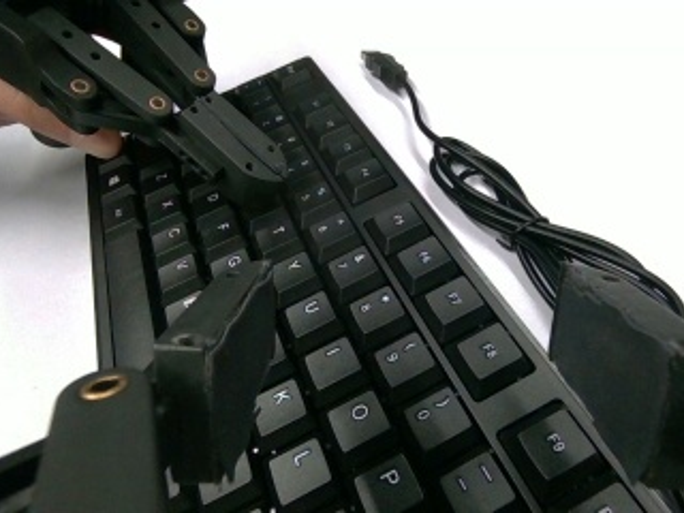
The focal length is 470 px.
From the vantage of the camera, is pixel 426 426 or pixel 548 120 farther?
pixel 548 120

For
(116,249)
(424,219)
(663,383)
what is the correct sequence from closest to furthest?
(663,383)
(424,219)
(116,249)

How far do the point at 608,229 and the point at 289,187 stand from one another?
12.4 centimetres

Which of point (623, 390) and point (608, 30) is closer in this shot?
point (623, 390)

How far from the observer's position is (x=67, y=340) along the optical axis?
0.626ft

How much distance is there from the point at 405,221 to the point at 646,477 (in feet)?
0.355

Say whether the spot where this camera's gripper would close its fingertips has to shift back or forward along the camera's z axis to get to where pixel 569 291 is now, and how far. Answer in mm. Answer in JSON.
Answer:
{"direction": "back", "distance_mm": 25}

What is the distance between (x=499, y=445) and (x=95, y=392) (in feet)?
0.309

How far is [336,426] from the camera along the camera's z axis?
0.126 metres

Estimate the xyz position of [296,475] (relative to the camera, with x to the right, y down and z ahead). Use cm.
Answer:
(-1.2, 5.7, 12.1)

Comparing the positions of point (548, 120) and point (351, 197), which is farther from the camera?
point (548, 120)

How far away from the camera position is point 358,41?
288 mm

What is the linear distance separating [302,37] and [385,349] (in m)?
0.243

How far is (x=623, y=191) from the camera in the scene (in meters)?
0.178

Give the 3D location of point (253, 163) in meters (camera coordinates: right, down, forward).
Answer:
(-0.032, -0.035, 0.175)

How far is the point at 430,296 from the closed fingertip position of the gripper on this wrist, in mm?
33

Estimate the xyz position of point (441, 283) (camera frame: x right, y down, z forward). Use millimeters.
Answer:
(32, 9, 147)

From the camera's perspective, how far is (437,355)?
13.4 centimetres

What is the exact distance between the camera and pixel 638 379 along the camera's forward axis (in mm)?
68

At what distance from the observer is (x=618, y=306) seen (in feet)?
0.242

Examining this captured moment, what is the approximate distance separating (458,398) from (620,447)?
5.5cm

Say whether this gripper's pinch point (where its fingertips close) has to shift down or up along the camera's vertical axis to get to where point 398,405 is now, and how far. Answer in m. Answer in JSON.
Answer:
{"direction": "down", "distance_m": 0.034}

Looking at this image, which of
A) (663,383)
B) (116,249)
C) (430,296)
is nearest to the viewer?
(663,383)

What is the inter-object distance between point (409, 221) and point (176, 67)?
105 millimetres

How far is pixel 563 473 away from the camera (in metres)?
0.105

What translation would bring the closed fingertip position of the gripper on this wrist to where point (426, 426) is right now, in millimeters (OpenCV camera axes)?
(7, 38, 8)

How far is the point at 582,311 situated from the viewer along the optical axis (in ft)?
0.271
